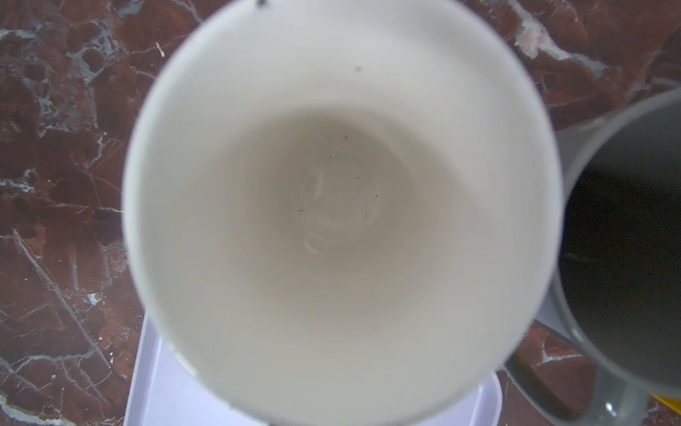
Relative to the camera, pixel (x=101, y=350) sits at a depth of 20.8 centimeters.
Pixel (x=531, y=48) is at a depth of 17.0 centimeters.
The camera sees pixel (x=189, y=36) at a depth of 19.0 centimeters.
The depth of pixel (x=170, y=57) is 19.2 centimeters.
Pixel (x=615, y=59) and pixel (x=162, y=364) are 40.3 centimeters apart.
